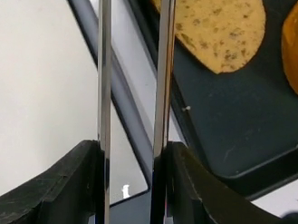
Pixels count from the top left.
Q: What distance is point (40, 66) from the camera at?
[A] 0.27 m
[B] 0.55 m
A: [A] 0.27 m
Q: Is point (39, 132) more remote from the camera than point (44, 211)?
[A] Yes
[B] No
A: [A] Yes
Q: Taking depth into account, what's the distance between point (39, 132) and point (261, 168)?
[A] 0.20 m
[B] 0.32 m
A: [A] 0.20 m
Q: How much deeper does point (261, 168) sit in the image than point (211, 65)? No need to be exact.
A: 0.05 m
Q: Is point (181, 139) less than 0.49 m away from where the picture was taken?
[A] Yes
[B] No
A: [A] Yes
